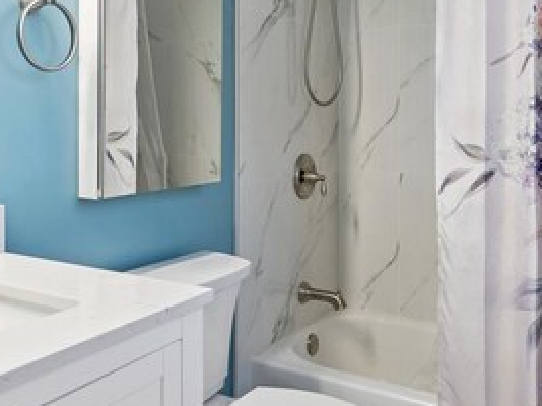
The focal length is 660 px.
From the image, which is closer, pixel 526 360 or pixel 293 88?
pixel 526 360

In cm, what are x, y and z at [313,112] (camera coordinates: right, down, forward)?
(16, -36, 257)

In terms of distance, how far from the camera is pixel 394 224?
8.77 ft

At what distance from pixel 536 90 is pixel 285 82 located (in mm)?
868

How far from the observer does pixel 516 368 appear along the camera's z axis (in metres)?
1.89

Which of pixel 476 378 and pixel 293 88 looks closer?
pixel 476 378

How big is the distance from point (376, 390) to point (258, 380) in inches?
15.0

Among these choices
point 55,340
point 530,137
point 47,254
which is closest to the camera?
point 55,340

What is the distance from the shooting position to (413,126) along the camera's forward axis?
262 centimetres

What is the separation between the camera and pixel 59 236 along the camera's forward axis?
149 centimetres

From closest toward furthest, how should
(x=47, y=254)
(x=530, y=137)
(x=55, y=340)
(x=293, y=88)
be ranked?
(x=55, y=340), (x=47, y=254), (x=530, y=137), (x=293, y=88)

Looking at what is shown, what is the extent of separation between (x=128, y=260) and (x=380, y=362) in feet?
4.32

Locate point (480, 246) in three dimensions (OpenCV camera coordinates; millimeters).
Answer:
(566, 114, 1894)

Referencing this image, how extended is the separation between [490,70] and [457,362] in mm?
822

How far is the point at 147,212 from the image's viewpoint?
5.80 ft

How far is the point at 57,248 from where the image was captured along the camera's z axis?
149 centimetres

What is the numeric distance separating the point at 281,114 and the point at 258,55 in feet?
0.81

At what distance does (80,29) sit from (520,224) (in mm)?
1252

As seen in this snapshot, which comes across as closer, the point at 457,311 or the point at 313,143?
the point at 457,311

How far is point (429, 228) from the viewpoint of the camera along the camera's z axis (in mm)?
2614

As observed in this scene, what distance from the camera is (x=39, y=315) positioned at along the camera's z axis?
41.8 inches

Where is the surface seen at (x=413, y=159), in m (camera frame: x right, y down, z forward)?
(0.54, -0.18, 2.62)

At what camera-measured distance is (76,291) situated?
3.55 ft
